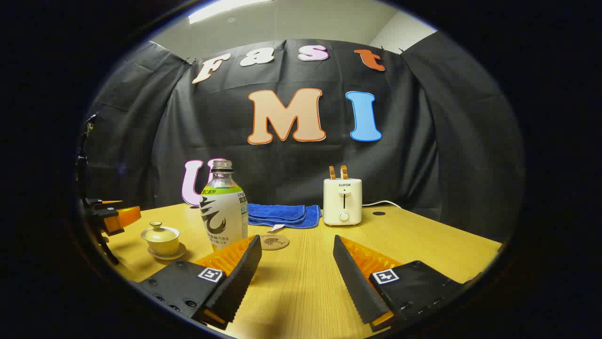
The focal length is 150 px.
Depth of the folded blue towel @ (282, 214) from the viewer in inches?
22.6
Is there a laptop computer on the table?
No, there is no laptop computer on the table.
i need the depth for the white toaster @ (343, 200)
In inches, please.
18.0
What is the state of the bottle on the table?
Upright and capped
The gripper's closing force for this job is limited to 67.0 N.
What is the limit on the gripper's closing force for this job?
The gripper's closing force is limited to 67.0 N.
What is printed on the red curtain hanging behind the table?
The curtain behind the table is black rather than red, and it has separate decorative letters attached to it.
